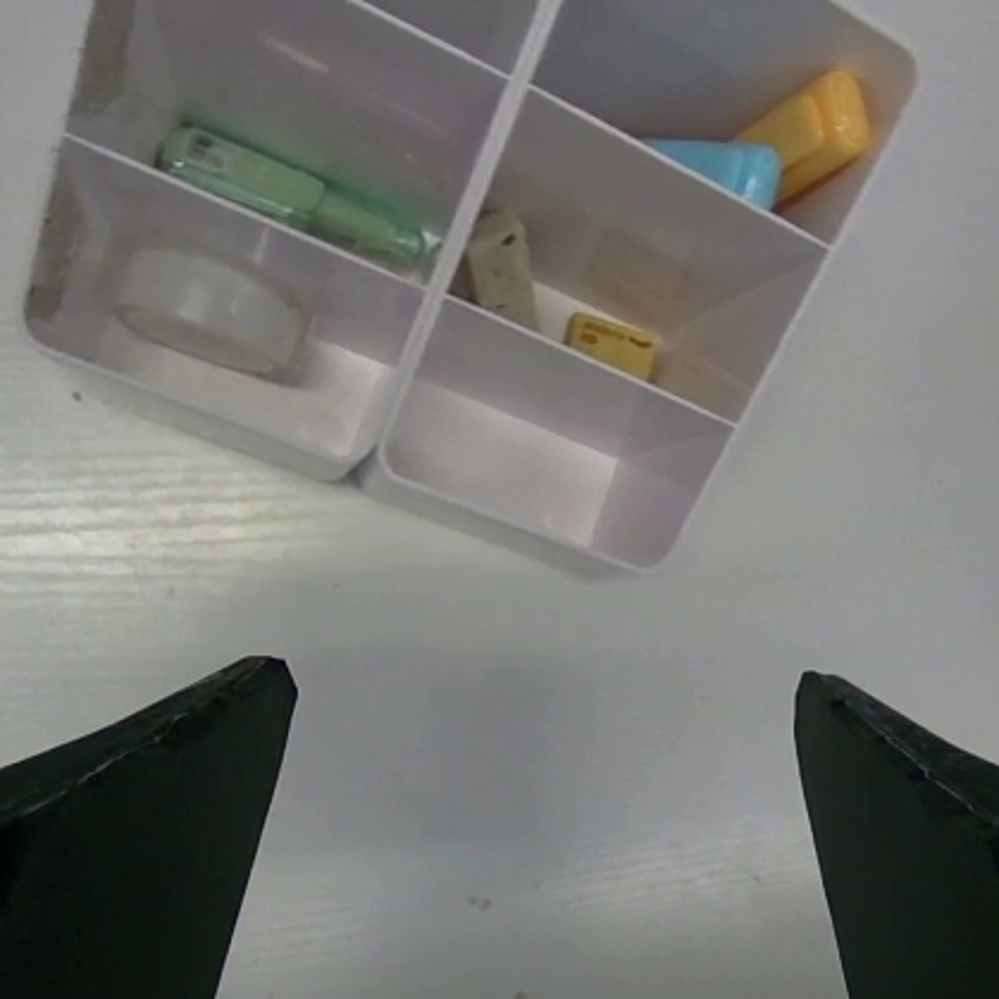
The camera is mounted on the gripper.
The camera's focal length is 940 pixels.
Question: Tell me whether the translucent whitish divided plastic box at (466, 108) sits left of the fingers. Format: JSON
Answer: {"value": true}

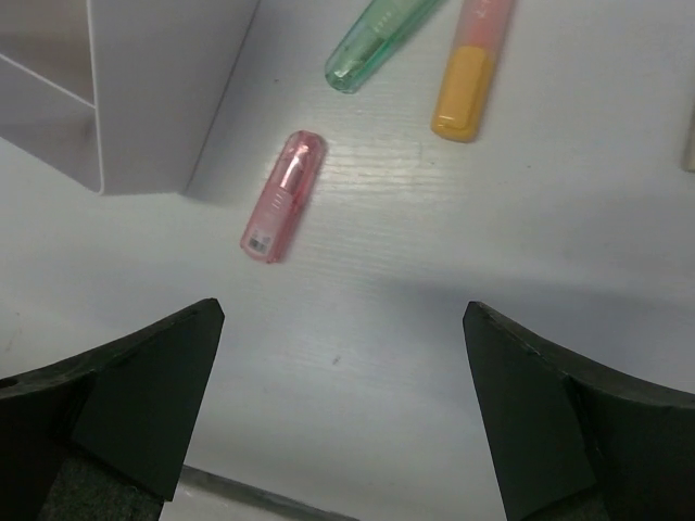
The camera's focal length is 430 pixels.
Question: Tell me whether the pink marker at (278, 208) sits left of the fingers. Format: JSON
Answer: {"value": true}

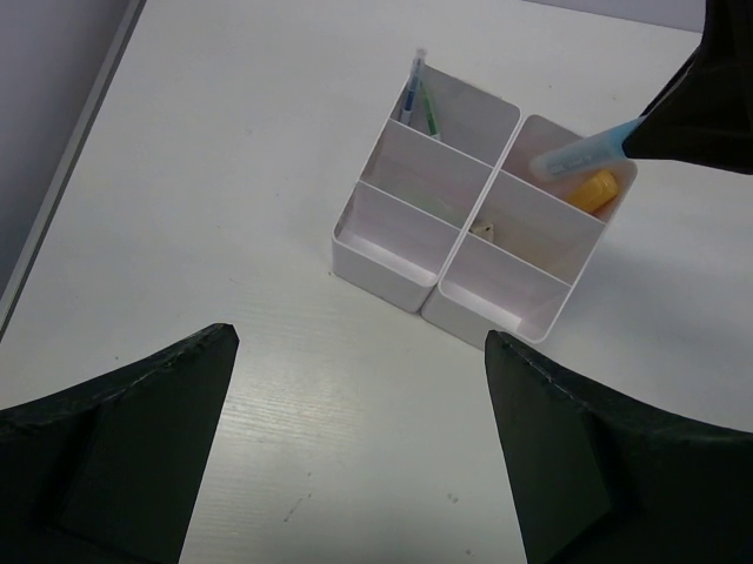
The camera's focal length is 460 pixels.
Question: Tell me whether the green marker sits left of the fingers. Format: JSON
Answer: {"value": false}

